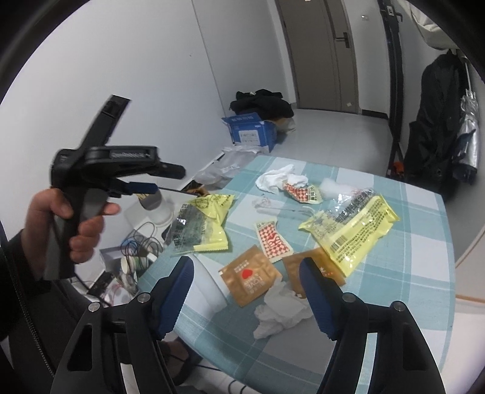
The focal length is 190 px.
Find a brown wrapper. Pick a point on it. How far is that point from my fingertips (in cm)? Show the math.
Where the fingertips would meet: at (248, 262), depth: about 12.9 cm
Brown wrapper: at (251, 274), depth: about 21.8 cm
Ahead = object depth - fingertip depth = 21.8 - 12.9 = 8.9 cm
Right of the fingertips: about 0.5 cm
Down from the fingertips: about 4.1 cm
Total distance = sqrt(ahead^2 + right^2 + down^2) = sqrt(8.9^2 + 0.5^2 + 4.1^2) = 9.8 cm
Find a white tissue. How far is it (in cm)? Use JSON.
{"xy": [282, 311], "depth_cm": 15.6}
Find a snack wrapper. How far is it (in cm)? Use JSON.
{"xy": [347, 230], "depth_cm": 21.7}
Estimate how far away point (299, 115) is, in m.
1.893
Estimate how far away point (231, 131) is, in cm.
129.4
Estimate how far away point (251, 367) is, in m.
0.141
